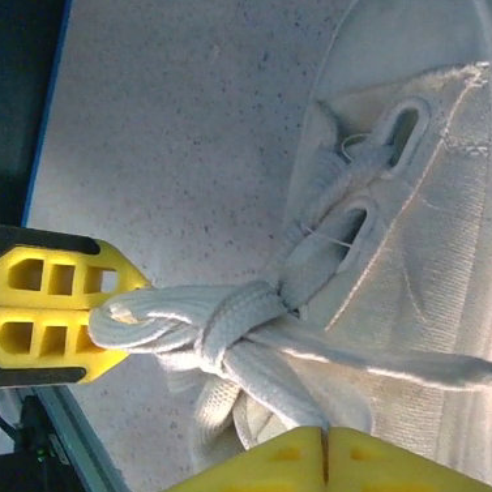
In a horizontally flipped copy of this image, which side of the shoe at (x=439, y=154) would the knot at (x=253, y=304) be on, right or left? right
If the photo is trimmed a little at a time from the bottom, which of the knot at (x=253, y=304) or the shoe at (x=439, y=154) gets cut off first? the knot
After mirroring the image left-to-right, would the shoe at (x=439, y=154) sit to the left or right of the knot at (x=253, y=304)? left
